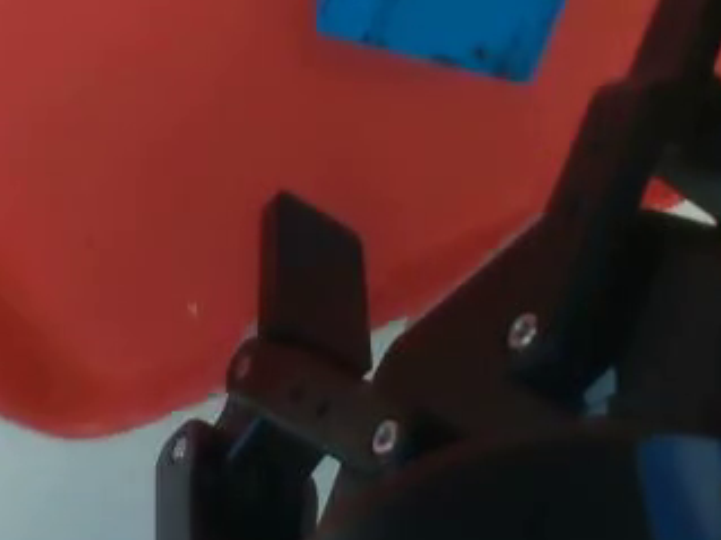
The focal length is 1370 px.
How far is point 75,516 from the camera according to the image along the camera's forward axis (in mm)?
444

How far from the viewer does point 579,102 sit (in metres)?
0.354

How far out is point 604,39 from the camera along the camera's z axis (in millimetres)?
345

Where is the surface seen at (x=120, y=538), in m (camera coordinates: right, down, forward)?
(-0.078, 0.088, 0.449)

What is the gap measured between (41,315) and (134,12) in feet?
0.333

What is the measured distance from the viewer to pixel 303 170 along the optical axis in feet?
1.201

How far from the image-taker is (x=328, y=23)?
11.42 inches

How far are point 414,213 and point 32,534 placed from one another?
0.176 meters

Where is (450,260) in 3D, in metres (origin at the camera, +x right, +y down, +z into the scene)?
(0.025, -0.002, 0.378)

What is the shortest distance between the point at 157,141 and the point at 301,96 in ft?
0.134

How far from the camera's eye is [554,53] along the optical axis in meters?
0.347

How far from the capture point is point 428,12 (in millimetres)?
288

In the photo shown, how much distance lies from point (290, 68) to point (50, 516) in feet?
0.597

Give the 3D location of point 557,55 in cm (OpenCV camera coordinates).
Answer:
(4.9, -5.4, 34.7)

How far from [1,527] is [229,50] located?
0.630ft

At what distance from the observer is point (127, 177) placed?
1.205 feet

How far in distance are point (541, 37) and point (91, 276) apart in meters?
0.157

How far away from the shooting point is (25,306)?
39.2 cm
